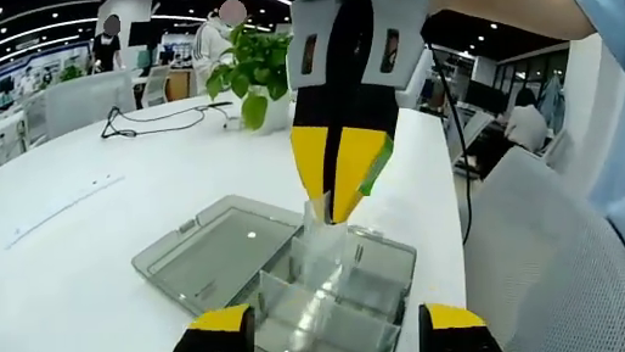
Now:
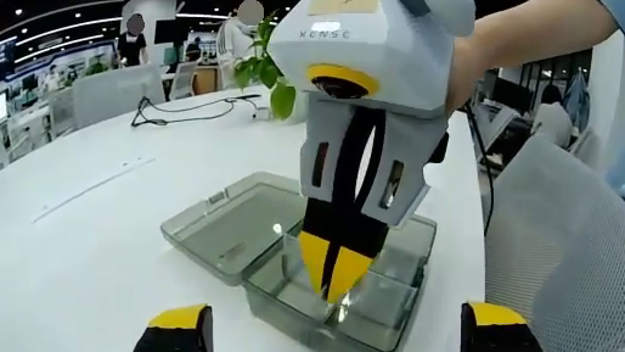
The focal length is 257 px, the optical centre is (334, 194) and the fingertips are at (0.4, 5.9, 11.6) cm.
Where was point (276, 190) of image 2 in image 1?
[248, 215]
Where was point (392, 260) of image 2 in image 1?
[371, 287]
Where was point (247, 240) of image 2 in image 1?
[217, 277]
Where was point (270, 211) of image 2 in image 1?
[242, 240]
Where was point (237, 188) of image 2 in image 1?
[209, 214]
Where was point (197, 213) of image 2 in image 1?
[168, 245]
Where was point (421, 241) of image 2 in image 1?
[400, 269]
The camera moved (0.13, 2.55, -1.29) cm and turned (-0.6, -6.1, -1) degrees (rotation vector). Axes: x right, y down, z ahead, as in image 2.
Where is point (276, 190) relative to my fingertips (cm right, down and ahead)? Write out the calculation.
Same point in image 1: (248, 215)
Lens distortion: too large to triangulate
Depth by eye ≈ 31.2 cm
Right of the camera ≈ -7.2 cm
Down from the camera ≈ -0.5 cm
Offset = (right, down, depth) − fingertips = (-7.2, -0.5, 31.2) − (0.4, 5.9, 11.6) = (-7.6, -6.4, 19.6) cm
Would closing now pinch that exact spot? no
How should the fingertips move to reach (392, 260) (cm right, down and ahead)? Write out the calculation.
Same point in image 1: (371, 287)
Lens distortion: too large to triangulate
Depth by eye ≈ 25.9 cm
Right of the camera ≈ 6.0 cm
Down from the camera ≈ 6.9 cm
Offset = (right, down, depth) − fingertips = (6.0, 6.9, 25.9) − (0.4, 5.9, 11.6) = (5.6, 1.0, 14.3) cm
Would closing now pinch that exact spot? no
